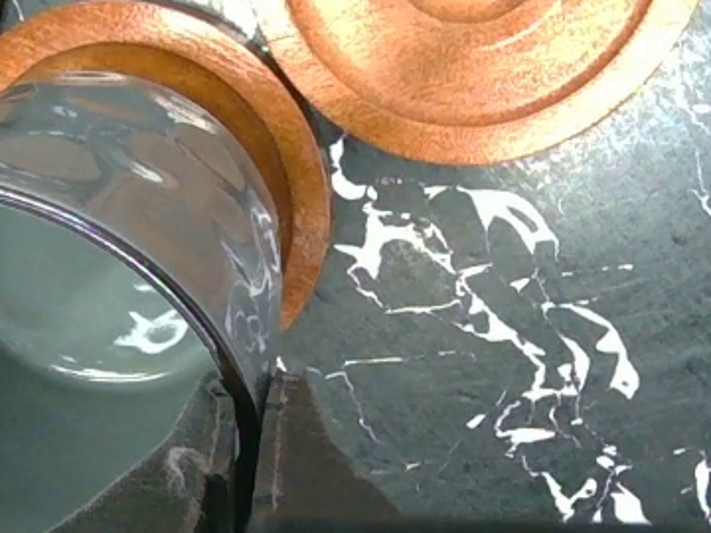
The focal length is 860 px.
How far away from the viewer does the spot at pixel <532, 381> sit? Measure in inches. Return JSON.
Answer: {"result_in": 10.0}
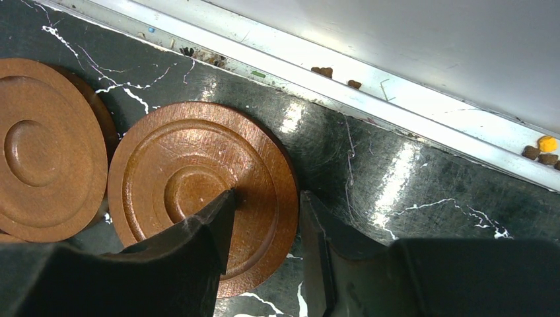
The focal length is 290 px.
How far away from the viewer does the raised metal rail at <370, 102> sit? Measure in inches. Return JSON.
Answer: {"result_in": 6.0}
